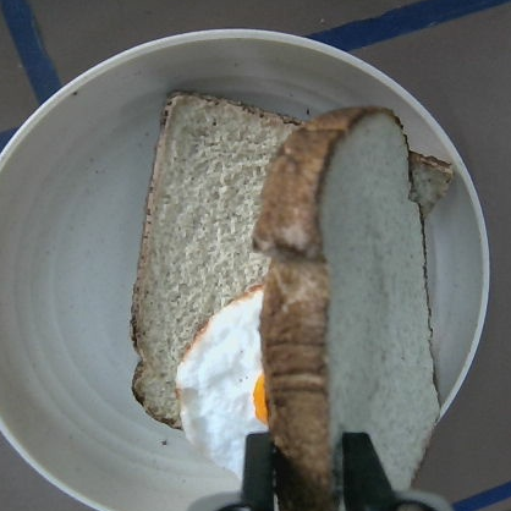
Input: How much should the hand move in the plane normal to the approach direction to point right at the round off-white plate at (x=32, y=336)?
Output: left 4.0 inches / up 0.9 inches
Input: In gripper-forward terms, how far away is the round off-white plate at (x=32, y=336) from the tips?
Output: roughly 2.4 inches
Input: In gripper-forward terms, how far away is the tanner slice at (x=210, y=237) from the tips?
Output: roughly 2.3 inches
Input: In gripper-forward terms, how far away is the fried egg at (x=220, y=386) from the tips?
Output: roughly 2.5 inches
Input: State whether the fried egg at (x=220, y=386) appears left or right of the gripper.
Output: left
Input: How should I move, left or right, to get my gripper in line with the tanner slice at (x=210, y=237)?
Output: left
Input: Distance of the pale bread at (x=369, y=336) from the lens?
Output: roughly 6.2 inches
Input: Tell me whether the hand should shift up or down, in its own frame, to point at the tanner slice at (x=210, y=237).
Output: up
